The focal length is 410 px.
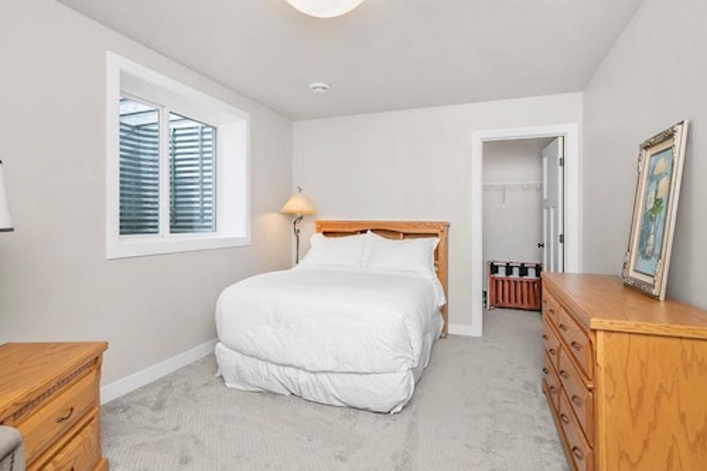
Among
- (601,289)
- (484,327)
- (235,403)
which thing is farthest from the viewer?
(484,327)

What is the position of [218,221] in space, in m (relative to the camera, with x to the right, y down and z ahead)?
(-1.35, -0.13, 4.01)

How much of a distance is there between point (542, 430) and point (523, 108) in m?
2.96

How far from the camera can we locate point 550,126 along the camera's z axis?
3928 millimetres

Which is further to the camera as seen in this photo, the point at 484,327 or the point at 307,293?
the point at 484,327

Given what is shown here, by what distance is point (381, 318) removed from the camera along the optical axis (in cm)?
234

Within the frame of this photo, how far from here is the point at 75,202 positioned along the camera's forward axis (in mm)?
2349

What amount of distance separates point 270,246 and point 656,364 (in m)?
3.61

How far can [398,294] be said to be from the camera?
2.62 metres

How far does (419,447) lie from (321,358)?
0.74 m

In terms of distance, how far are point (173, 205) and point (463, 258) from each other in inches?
112

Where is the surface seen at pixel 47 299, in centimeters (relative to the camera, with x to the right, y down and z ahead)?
(-169, 35, 217)

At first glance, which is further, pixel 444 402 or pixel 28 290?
pixel 444 402

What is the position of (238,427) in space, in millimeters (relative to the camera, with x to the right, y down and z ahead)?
(-640, 1065, 2171)

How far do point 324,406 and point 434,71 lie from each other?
2.61 meters

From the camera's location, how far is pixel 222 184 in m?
3.99

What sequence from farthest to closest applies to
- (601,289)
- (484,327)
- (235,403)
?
(484,327) → (235,403) → (601,289)

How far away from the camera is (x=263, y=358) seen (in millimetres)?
2578

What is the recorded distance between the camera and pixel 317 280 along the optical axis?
3.09 m

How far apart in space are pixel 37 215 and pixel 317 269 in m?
2.17

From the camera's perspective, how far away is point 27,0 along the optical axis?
83.7 inches

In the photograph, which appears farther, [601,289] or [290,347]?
[290,347]

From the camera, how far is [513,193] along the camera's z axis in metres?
6.00
